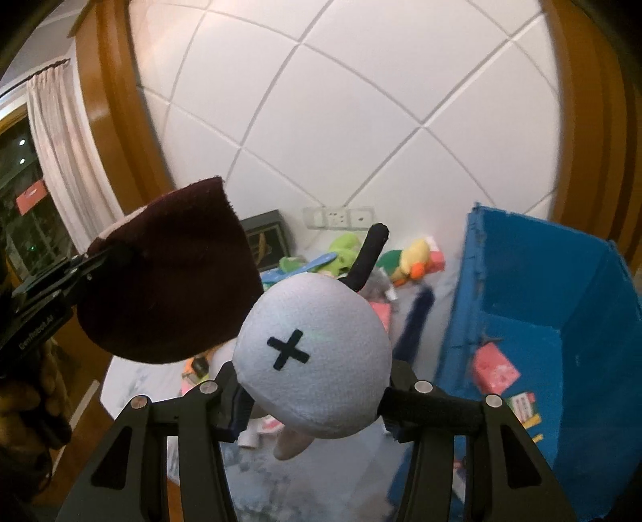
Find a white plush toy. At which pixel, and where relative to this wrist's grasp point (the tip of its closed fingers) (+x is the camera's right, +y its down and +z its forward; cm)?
[313,353], offset (-0.2, -1.6, -6.8)

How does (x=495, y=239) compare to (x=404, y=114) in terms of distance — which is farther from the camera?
(x=404, y=114)

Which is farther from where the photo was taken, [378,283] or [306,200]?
[306,200]

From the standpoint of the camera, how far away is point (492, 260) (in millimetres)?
488

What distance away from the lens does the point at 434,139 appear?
0.56 metres

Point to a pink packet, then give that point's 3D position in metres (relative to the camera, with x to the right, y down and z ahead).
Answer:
(494, 369), at (0.373, 0.199, 0.395)

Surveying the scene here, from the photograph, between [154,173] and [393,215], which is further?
[154,173]

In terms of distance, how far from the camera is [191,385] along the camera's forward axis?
0.48 metres

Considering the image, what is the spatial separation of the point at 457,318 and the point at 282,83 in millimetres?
761

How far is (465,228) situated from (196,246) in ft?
2.56

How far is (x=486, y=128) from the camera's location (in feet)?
1.54

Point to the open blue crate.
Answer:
(578, 321)

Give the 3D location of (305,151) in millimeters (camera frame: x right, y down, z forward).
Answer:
(-35, -392, 724)

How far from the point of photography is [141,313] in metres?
0.17

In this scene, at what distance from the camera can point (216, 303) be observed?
21.0cm

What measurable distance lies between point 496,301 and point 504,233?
0.20 metres

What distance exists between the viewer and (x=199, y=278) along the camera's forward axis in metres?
0.19

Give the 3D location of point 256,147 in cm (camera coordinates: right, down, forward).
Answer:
(-20.8, -43.9, 76.6)

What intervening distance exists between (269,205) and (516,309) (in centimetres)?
90.1

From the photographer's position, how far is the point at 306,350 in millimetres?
62
